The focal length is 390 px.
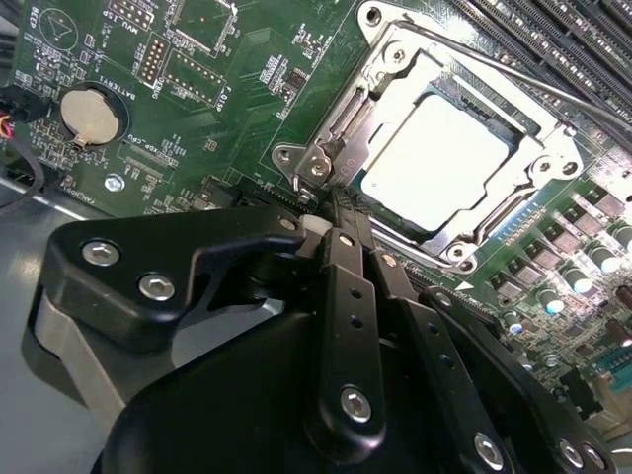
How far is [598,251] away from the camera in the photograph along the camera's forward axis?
0.165 meters

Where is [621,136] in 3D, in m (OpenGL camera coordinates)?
(0.111, 0.035, -0.139)

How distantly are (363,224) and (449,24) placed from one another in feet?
0.230

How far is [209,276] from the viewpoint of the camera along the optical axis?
91mm

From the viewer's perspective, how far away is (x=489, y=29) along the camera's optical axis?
0.403 ft

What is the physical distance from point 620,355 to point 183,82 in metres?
0.241

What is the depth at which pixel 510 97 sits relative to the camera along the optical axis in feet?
0.439

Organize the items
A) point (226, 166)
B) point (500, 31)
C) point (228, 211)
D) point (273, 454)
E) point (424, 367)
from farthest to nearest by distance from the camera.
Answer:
1. point (226, 166)
2. point (500, 31)
3. point (228, 211)
4. point (424, 367)
5. point (273, 454)

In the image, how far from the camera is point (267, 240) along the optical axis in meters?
0.101

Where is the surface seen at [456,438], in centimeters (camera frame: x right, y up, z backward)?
(2.4, -3.4, -6.4)

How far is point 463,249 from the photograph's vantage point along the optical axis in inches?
6.35

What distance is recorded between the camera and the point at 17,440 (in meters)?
0.237

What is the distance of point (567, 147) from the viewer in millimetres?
143

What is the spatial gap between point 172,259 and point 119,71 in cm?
9.1

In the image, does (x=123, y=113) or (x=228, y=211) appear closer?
(x=228, y=211)

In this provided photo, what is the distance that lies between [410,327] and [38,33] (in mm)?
149

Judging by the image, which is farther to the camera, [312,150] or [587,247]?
[587,247]

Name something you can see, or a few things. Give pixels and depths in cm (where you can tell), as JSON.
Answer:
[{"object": "hinge bracket", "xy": [316, 167], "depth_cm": 14.5}, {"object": "silvery cpu cover", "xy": [547, 147], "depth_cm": 14.1}, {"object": "green motherboard", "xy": [226, 90], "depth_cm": 13.7}, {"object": "pale cpu", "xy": [434, 163], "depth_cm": 14.1}, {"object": "thin wire locking lever", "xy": [492, 63]}]
